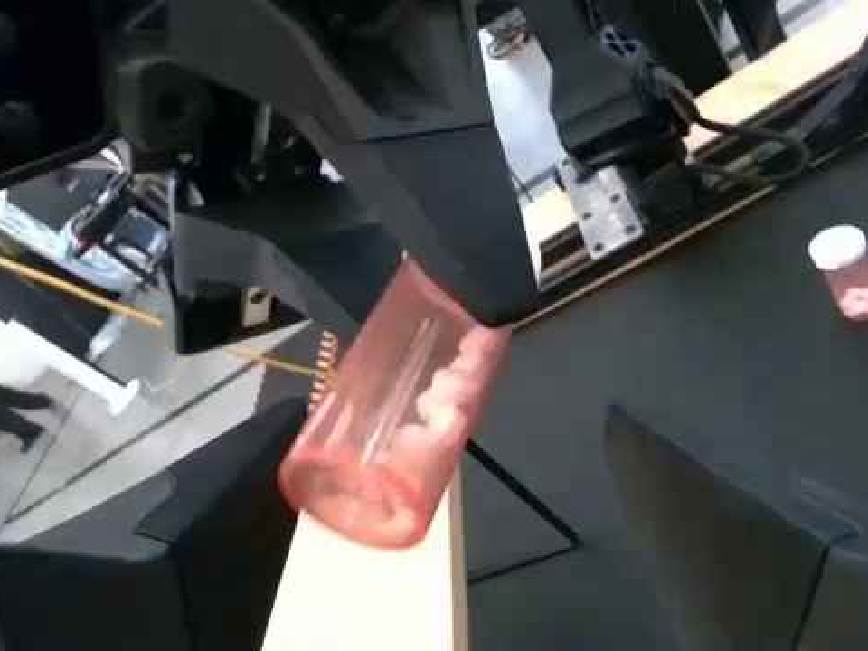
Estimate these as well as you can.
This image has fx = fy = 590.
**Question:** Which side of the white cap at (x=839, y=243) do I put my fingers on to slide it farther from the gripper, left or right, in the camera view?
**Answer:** Left

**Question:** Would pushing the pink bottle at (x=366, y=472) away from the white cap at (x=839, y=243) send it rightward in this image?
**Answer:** No

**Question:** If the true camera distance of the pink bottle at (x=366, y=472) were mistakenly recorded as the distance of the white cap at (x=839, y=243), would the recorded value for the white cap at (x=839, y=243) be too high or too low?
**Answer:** Too low

